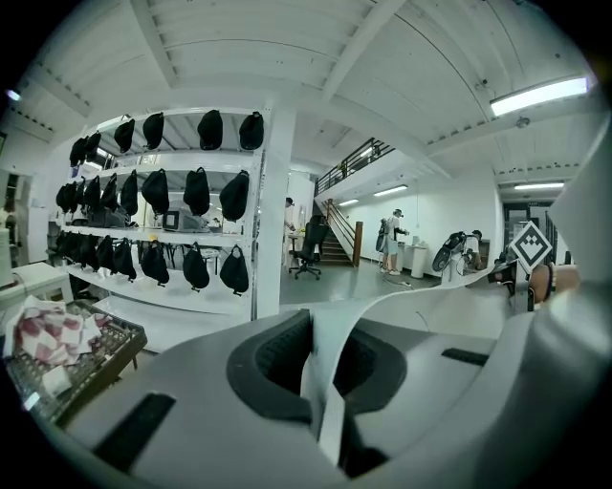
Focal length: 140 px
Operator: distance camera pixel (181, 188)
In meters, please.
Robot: 1.04 metres.
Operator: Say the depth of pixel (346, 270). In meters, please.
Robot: 3.33 metres.
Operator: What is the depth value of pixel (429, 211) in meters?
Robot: 2.92 metres.
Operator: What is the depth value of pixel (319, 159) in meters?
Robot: 6.38 metres.
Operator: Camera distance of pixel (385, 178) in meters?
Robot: 3.31 metres.
